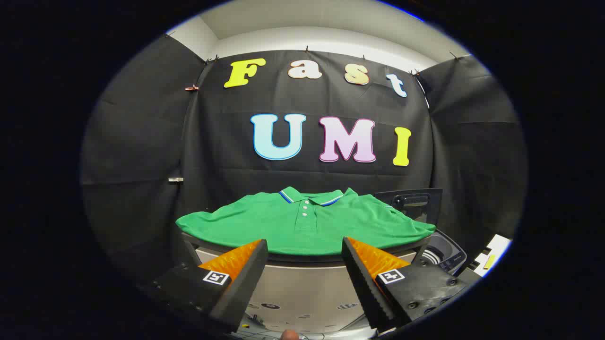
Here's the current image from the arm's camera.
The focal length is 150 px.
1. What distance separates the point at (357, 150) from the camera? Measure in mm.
Roughly 896 millimeters.
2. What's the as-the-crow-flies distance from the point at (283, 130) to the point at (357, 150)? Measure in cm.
Roughly 46.1 centimeters.
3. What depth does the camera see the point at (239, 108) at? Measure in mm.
Roughly 824 millimeters.
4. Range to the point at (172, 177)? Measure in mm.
Roughly 754 millimeters.
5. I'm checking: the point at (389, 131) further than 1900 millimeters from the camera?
Nope.
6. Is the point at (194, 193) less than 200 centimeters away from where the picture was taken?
Yep.
